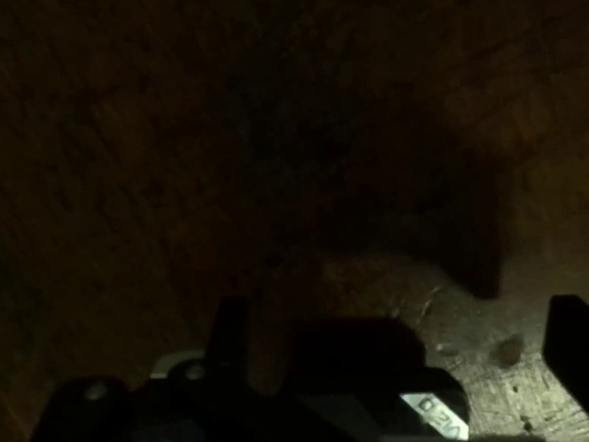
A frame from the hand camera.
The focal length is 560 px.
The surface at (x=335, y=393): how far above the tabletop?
1.0 inches
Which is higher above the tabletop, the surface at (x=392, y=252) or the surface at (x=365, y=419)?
the surface at (x=365, y=419)
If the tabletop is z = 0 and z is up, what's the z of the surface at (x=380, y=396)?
1.1 inches
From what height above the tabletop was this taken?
6.7 inches
